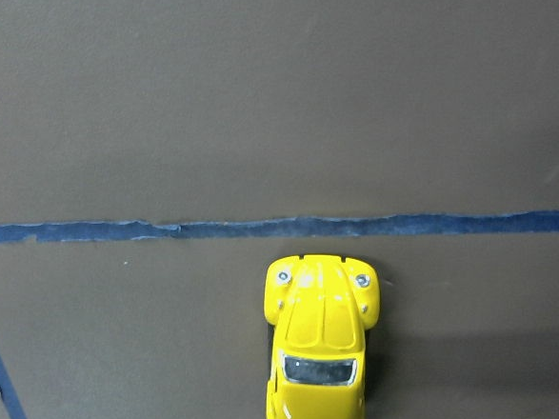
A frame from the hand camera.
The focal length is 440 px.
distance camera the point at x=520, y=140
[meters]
Depth: 0.168 m.
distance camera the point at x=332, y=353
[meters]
Depth: 0.179 m.
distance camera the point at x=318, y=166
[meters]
Depth: 0.178 m.
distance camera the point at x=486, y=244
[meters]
Depth: 0.186 m.
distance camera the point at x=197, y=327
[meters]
Depth: 0.214 m.
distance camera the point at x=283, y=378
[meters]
Depth: 0.177 m.
